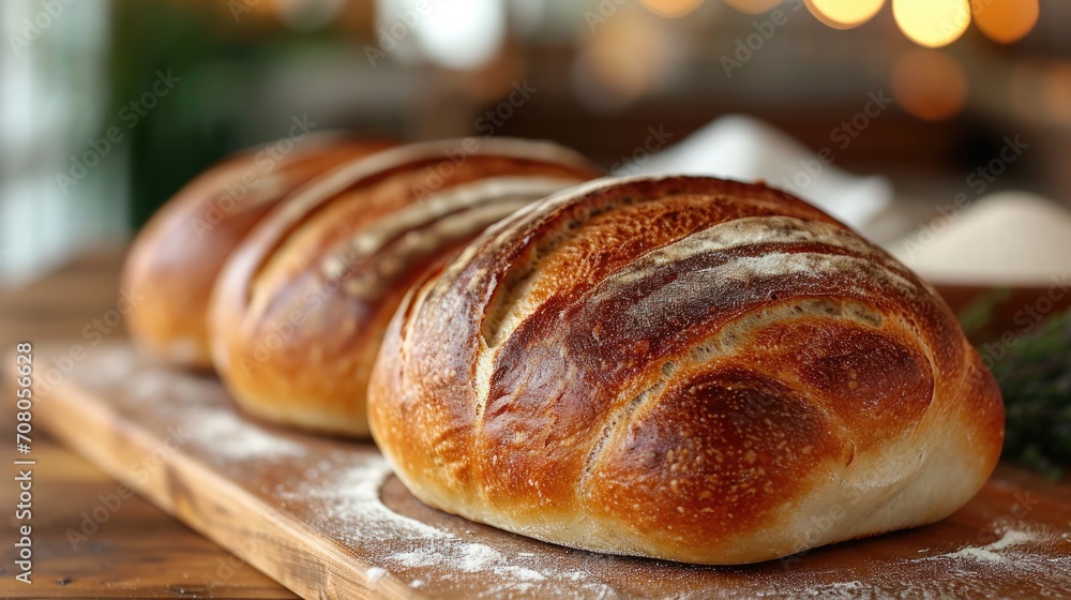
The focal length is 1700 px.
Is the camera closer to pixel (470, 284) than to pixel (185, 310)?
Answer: yes
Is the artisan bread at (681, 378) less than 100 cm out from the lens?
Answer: yes
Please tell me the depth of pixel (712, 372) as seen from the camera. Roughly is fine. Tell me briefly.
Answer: About 56 cm from the camera.
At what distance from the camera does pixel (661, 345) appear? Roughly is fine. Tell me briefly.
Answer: About 56 cm.
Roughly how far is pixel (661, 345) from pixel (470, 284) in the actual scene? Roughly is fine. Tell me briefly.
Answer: About 8 cm, straight-line.
